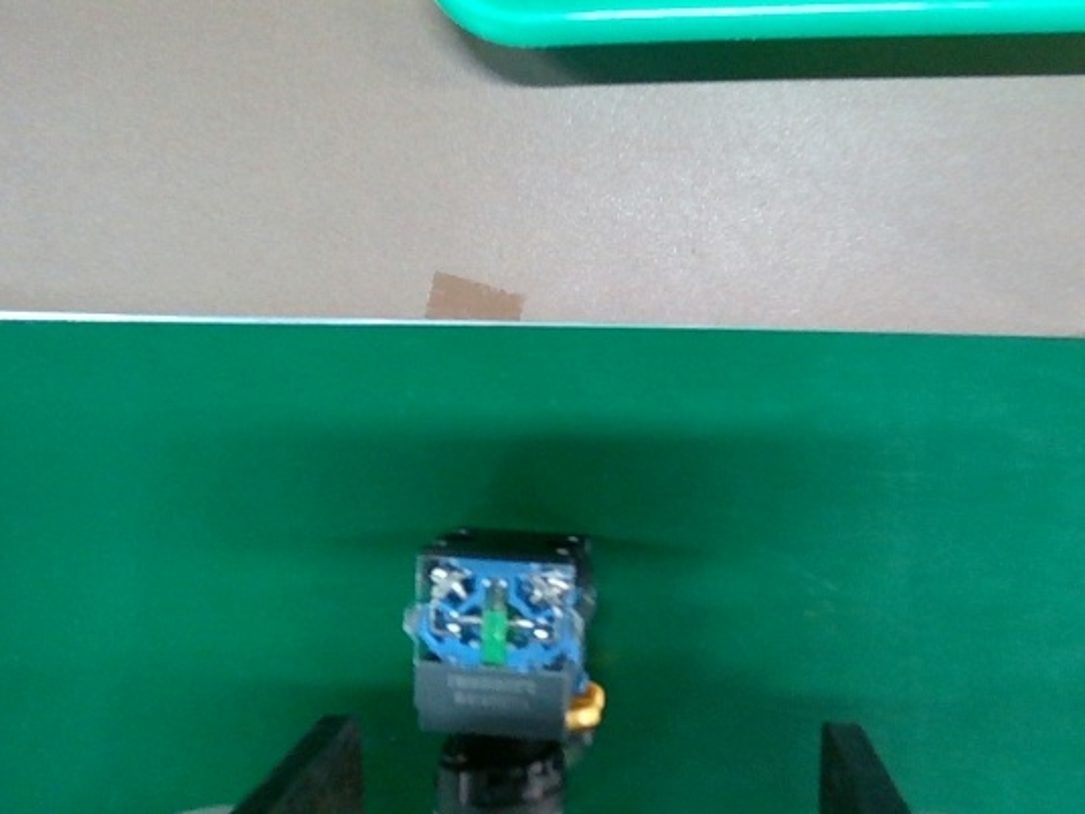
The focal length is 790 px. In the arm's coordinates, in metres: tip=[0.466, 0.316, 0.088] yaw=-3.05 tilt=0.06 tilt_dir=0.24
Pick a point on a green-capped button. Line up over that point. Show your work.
Green-capped button: pixel (494, 699)
Spot straight below the gripper: (604, 713)
Gap right in the picture ≈ -0.019 m
Gap up in the picture ≈ 0.014 m
Picture right, in the arm's axes = (cos(yaw), sin(yaw)) = (cos(-3.05), sin(-3.05)) = (-0.996, -0.091)
Picture up, in the arm's axes = (-sin(yaw), cos(yaw)) = (0.091, -0.996)
Move = gap right * picture right + gap up * picture up = -0.019 * (-0.996, -0.091) + 0.014 * (0.091, -0.996) = (0.020, -0.012) m
Target = tip + move = (0.466, 0.316) + (0.020, -0.012) = (0.486, 0.304) m
Distance to move = sqrt(0.020^2 + (-0.012)^2) = 0.023 m
Lined up to begin with (within 0.02 m)? 0.023 >= 0.02, so no
